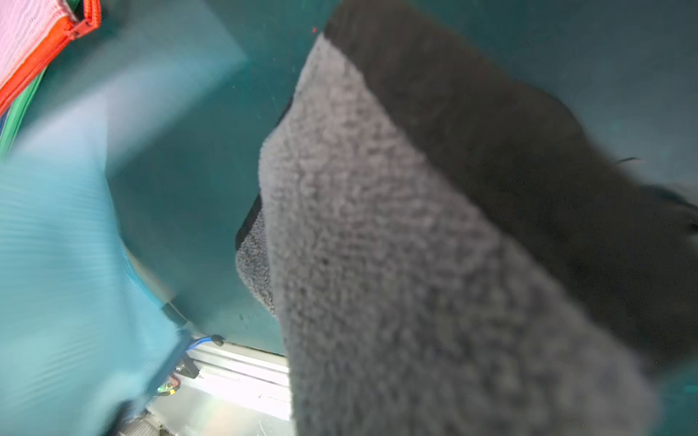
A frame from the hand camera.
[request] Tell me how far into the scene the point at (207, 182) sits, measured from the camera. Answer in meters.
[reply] 0.198 meters.
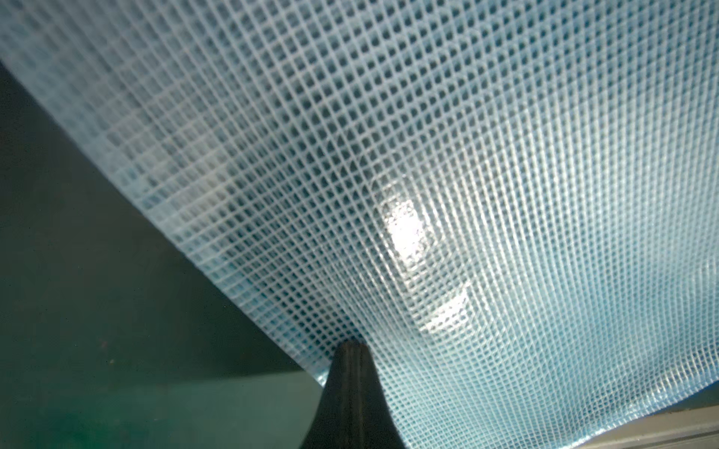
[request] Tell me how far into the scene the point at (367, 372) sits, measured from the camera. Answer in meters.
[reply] 0.077 meters.
